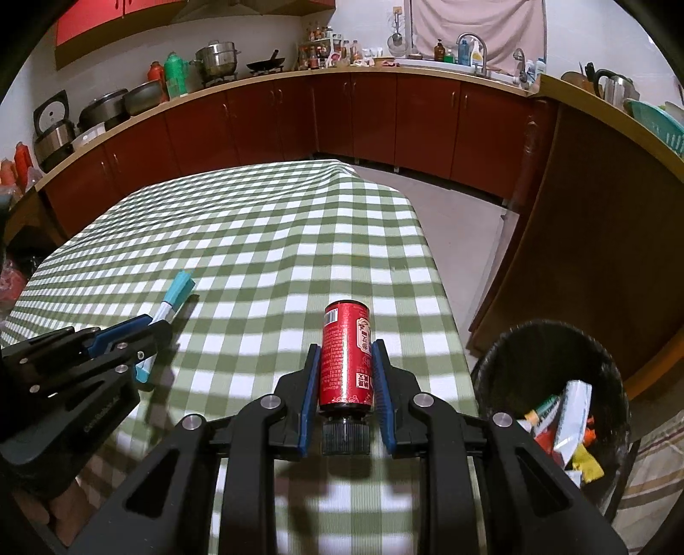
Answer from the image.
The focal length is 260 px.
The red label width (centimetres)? 2.0 centimetres
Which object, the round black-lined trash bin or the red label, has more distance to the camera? the round black-lined trash bin
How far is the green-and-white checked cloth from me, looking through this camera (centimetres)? 22.5 centimetres
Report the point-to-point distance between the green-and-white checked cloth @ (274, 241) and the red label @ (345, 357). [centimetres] 15.3 centimetres
